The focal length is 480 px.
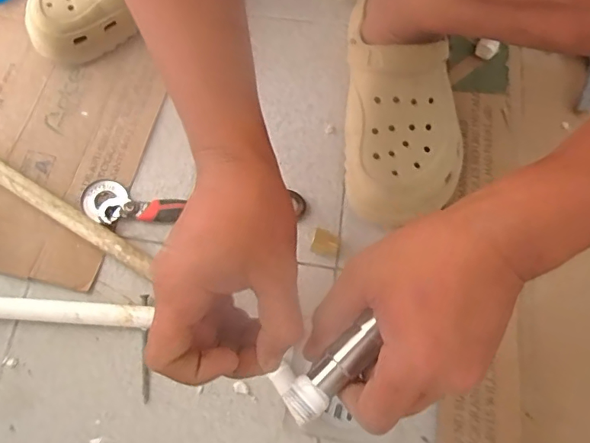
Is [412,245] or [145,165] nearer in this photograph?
[412,245]

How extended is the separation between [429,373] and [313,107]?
1.210 ft

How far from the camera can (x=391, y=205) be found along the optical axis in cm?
46.0

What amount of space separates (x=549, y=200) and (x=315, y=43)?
40.2 cm

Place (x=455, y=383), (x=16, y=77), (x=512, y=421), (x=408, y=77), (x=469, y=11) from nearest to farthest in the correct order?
(x=455, y=383), (x=469, y=11), (x=512, y=421), (x=408, y=77), (x=16, y=77)

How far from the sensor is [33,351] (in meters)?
0.44

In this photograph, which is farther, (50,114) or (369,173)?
(50,114)

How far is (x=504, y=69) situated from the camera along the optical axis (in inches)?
21.83

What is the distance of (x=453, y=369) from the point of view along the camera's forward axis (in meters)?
0.25

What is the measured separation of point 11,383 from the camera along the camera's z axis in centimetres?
43.0

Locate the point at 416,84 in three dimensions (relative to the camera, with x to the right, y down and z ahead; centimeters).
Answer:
(11.9, -13.5, 47.7)

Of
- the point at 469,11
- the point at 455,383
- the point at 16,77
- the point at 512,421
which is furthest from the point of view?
the point at 16,77

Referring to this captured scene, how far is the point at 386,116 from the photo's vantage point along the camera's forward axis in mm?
471

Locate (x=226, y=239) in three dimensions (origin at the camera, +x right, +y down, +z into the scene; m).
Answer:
(-0.037, 0.010, 0.258)

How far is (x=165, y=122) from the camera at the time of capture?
525 mm

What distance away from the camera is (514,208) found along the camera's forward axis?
259 mm

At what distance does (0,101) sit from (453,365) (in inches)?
21.04

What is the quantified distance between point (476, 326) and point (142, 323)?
30.2 centimetres

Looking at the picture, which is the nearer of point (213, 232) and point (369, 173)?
point (213, 232)

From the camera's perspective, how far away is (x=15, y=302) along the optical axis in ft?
1.46

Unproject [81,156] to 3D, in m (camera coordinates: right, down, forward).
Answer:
(-0.231, -0.070, 0.504)

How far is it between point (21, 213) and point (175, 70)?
1.004 ft

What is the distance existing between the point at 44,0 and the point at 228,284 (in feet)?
1.43
